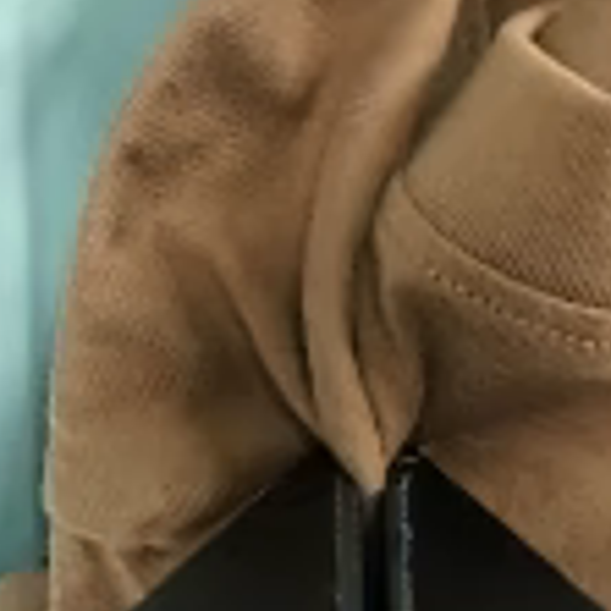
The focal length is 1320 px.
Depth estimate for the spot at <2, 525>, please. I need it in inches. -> ~8.2 in
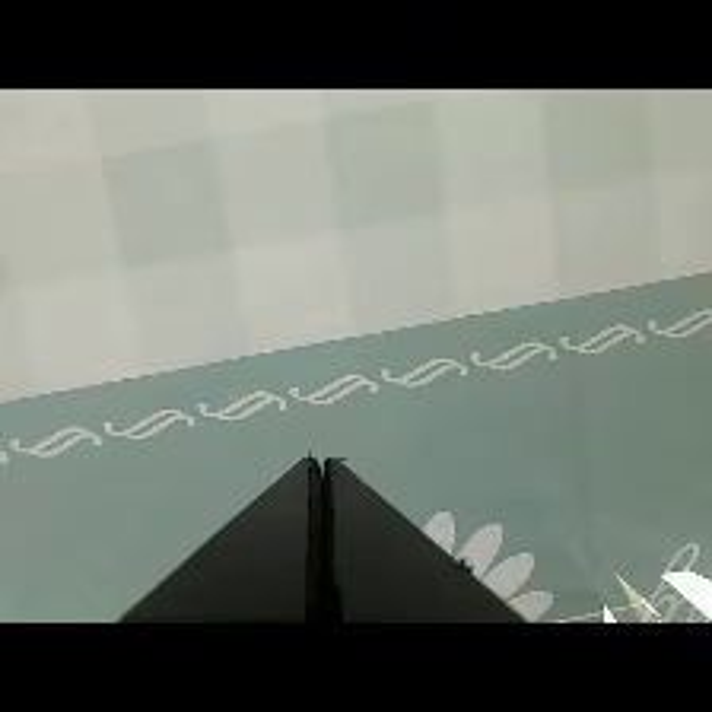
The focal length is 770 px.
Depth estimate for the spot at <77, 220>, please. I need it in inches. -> ~10.8 in
